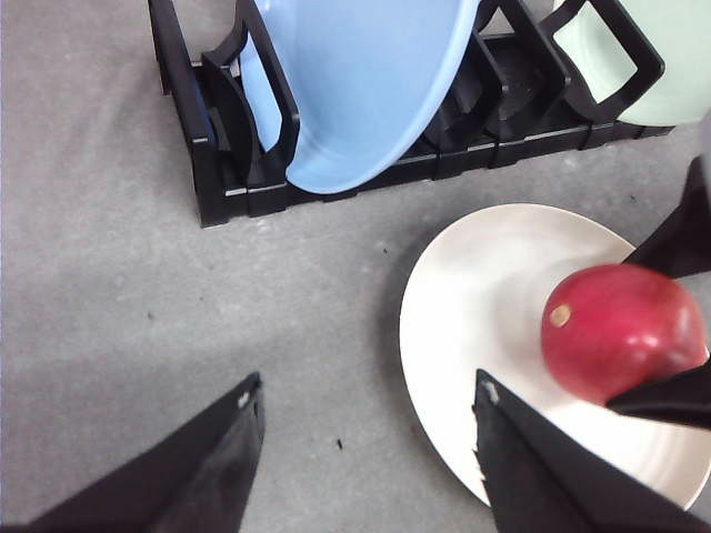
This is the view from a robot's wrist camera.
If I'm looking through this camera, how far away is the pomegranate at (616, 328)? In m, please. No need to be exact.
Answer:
0.24 m
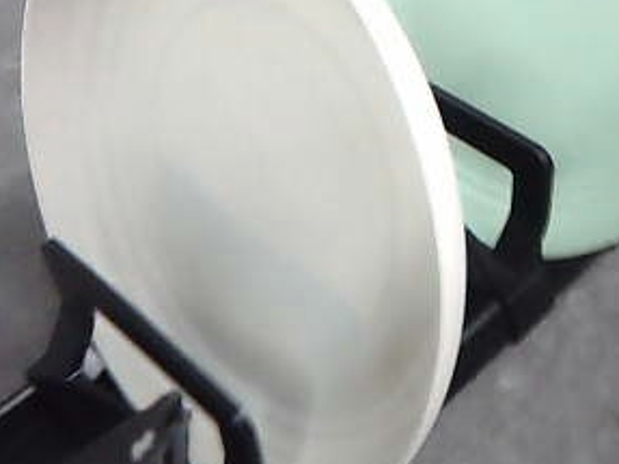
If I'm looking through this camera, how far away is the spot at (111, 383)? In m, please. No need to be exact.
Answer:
0.38 m
